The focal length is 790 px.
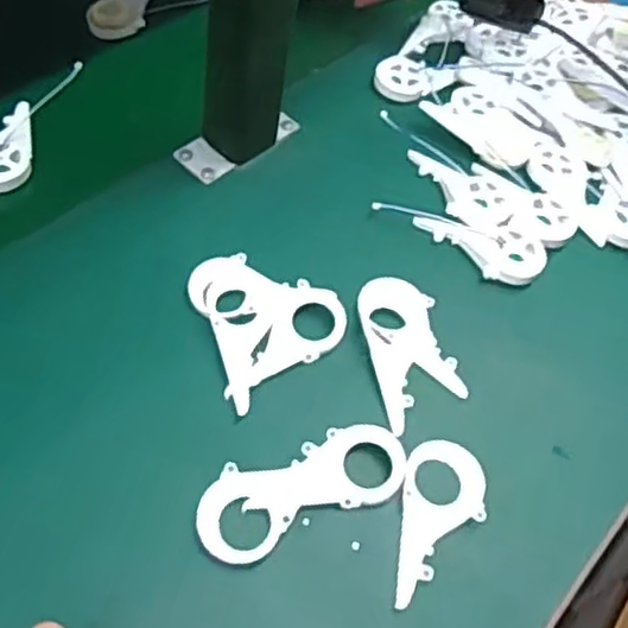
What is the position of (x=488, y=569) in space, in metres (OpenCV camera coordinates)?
(0.094, 0.135, 0.451)

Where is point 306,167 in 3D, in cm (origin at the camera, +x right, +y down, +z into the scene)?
(-0.5, -11.4, 60.7)

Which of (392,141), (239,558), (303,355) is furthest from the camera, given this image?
(392,141)

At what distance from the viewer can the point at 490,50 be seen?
69.4cm

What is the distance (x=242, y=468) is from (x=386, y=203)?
0.774 ft

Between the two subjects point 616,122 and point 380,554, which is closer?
point 380,554

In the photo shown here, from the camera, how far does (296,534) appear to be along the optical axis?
0.452 meters

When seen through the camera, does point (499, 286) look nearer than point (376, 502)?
No

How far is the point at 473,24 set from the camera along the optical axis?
2.390 feet

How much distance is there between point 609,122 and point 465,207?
17.6 centimetres

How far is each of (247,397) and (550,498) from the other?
0.607 feet

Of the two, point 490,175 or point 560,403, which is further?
point 490,175

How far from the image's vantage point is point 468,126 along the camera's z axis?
0.647 metres

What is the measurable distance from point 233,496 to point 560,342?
245mm

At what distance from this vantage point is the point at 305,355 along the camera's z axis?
51.1 cm

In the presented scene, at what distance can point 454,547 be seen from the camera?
17.96 inches

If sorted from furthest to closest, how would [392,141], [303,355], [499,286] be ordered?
[392,141], [499,286], [303,355]

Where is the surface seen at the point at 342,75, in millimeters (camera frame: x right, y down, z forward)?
(26, -211, 679)

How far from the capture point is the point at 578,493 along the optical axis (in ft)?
1.585

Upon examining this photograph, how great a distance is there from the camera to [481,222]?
58.9cm

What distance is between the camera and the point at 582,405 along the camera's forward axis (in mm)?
520

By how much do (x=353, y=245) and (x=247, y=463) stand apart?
7.22 inches

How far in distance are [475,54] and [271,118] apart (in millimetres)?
233
